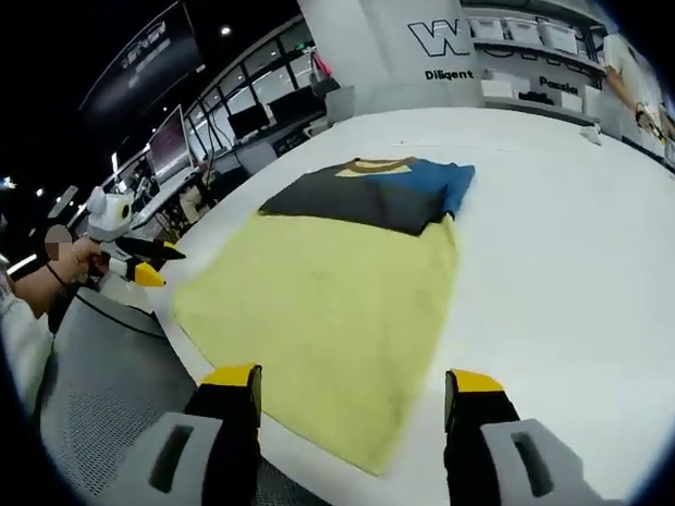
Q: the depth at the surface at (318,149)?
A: 0.676 m
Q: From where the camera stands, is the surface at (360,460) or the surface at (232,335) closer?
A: The surface at (360,460)
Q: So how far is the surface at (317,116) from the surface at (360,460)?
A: 2.815 m
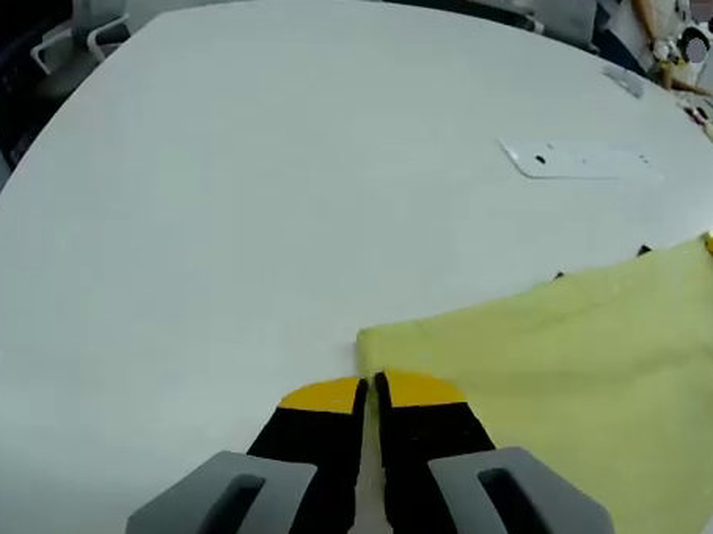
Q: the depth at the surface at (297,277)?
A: 0.159 m
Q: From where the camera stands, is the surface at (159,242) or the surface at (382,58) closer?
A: The surface at (159,242)
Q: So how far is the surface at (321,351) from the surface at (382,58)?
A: 0.340 m
